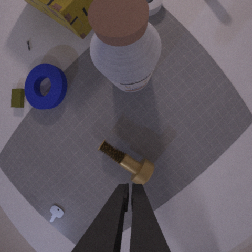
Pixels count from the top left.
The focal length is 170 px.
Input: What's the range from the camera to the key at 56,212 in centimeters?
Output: about 27.5 cm
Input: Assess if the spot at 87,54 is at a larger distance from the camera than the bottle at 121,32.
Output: yes
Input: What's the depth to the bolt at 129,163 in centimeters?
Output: about 22.7 cm
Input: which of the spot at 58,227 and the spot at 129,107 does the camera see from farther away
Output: the spot at 58,227
